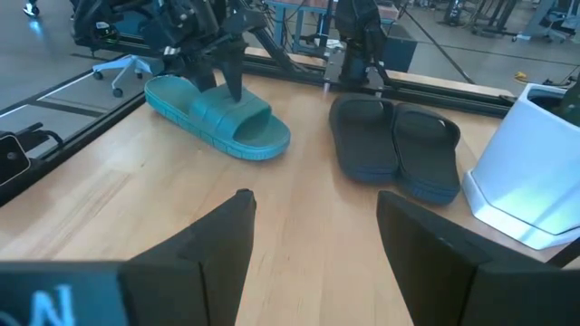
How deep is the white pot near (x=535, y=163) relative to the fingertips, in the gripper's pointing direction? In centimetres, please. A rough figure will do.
The white pot: 18cm.
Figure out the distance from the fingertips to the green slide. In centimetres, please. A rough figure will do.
Distance is 30cm.
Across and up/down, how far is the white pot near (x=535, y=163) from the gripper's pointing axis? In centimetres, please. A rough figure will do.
The gripper should go 23cm to the right and 5cm down.
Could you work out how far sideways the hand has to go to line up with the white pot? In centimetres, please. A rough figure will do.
My estimate is 23cm to the right.
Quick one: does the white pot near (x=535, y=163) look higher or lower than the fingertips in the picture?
In the picture, the white pot near (x=535, y=163) appears higher than the fingertips.
